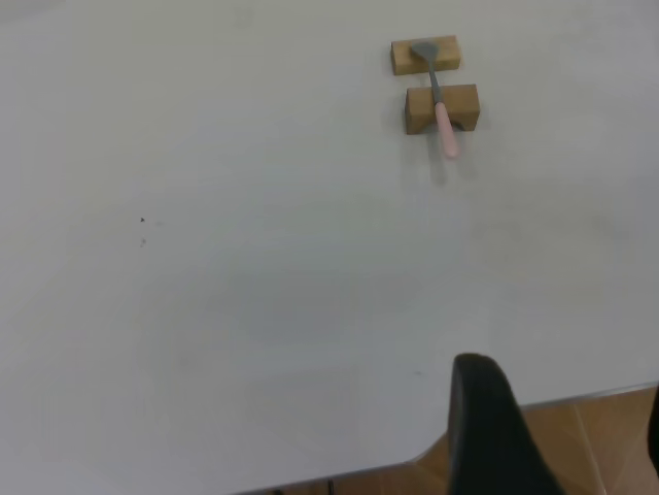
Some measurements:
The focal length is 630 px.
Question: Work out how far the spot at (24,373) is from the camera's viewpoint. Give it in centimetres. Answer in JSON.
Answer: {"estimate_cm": 48.6}

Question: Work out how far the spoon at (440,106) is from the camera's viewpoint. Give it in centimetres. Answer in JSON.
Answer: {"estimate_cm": 53.7}

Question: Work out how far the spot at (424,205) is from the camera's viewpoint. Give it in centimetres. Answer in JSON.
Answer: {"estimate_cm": 53.8}

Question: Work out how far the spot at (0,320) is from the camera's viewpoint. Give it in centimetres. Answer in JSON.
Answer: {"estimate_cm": 50.5}

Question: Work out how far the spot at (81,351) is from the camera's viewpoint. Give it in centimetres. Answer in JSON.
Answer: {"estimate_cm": 49.2}

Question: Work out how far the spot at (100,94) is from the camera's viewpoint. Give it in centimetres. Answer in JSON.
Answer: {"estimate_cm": 60.3}

